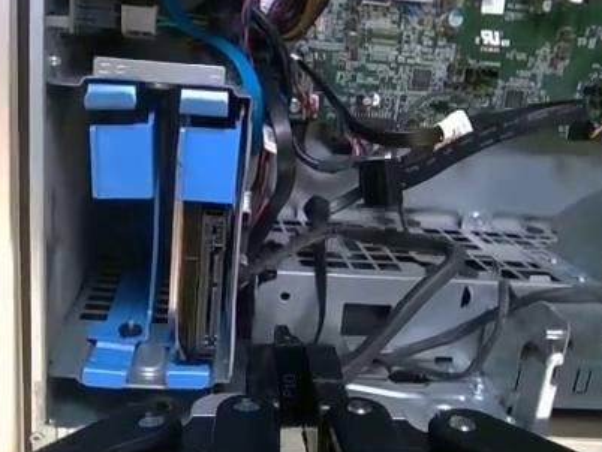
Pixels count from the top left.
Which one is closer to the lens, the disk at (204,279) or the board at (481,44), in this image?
The disk.
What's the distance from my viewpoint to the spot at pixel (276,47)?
Approximately 25.1 centimeters.
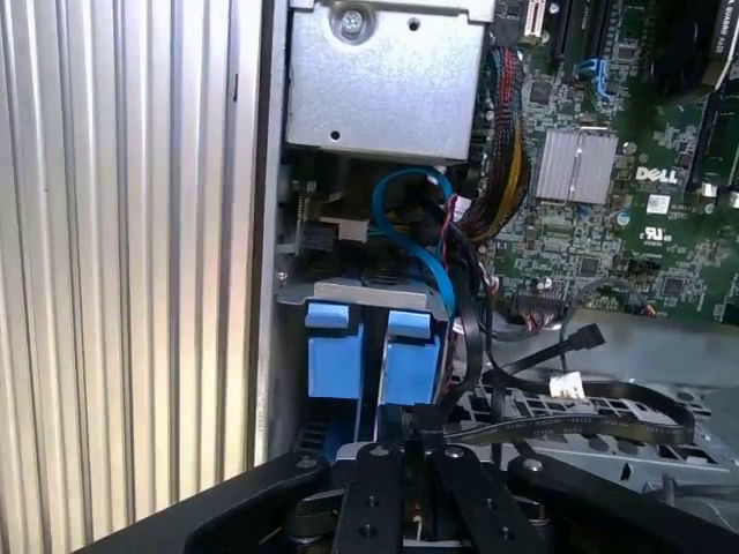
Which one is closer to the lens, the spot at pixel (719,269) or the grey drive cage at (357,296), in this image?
The grey drive cage at (357,296).
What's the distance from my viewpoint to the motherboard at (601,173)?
Approximately 27.9 centimeters.
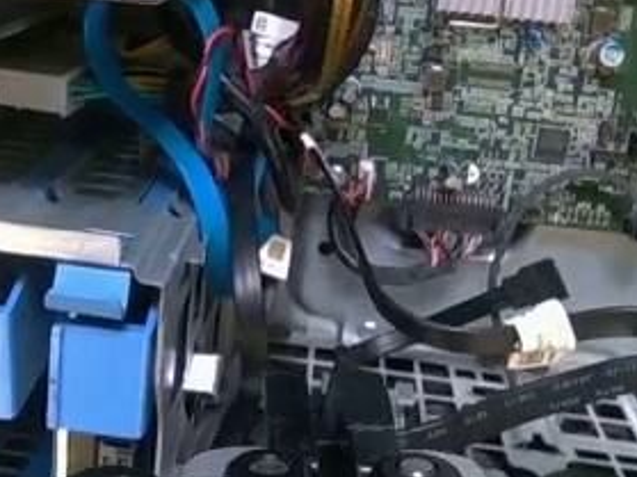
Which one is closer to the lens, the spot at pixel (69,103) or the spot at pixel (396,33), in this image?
The spot at pixel (69,103).
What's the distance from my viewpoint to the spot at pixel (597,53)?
Approximately 29.9 centimeters.
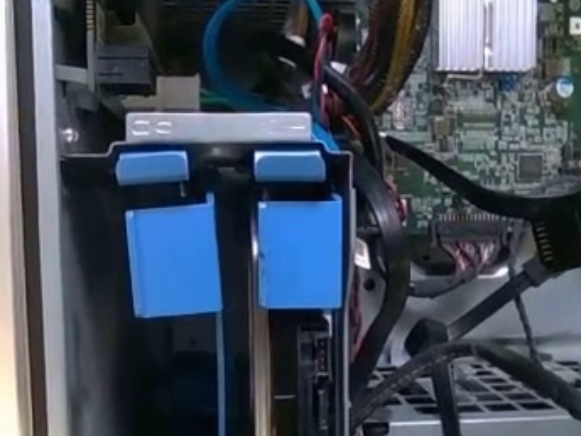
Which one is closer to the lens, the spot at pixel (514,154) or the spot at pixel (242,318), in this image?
The spot at pixel (242,318).
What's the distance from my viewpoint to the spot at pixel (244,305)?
Approximately 17.4 centimeters.
